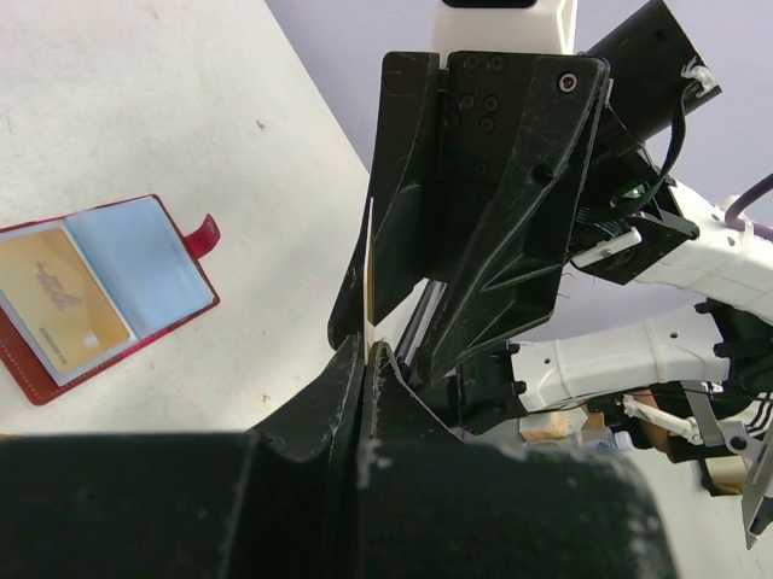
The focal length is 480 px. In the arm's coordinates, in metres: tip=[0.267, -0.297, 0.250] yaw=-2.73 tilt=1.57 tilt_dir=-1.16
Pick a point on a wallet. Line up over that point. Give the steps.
Wallet: at (100, 280)
Spot straight below the gripper: (43, 480)
Offset right in the picture ≈ -0.022 m, after correcting for the viewing angle (in raw pixels, the point is right of the landing spot)
Offset up in the picture ≈ 0.125 m
Picture right, in the arm's axes = (cos(yaw), sin(yaw)) = (cos(-2.73), sin(-2.73)) = (-0.916, -0.400)
Picture up, in the arm's axes = (-sin(yaw), cos(yaw)) = (0.400, -0.916)
Move = offset right * picture right + offset up * picture up = -0.022 * (-0.916, -0.400) + 0.125 * (0.400, -0.916) = (0.070, -0.106) m
Goal = tip + move = (0.267, -0.297) + (0.070, -0.106) = (0.337, -0.403) m
Length of the move = sqrt(0.070^2 + (-0.106)^2) = 0.127 m
Lined up before moving (within 0.02 m)? 0.127 >= 0.02, so no
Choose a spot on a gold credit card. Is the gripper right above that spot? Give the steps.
Gold credit card: at (50, 286)
Spot straight below the gripper: (43, 480)
Offset right in the picture ≈ -0.047 m
Offset up in the picture ≈ 0.103 m
Picture right, in the arm's axes = (cos(yaw), sin(yaw)) = (cos(-2.73), sin(-2.73)) = (-0.916, -0.400)
Picture up, in the arm's axes = (-sin(yaw), cos(yaw)) = (0.400, -0.916)
Move = offset right * picture right + offset up * picture up = -0.047 * (-0.916, -0.400) + 0.103 * (0.400, -0.916) = (0.084, -0.076) m
Goal = tip + move = (0.267, -0.297) + (0.084, -0.076) = (0.351, -0.373) m
Length of the move = sqrt(0.084^2 + (-0.076)^2) = 0.113 m
Lined up (within 0.02 m)? 0.113 >= 0.02, so no
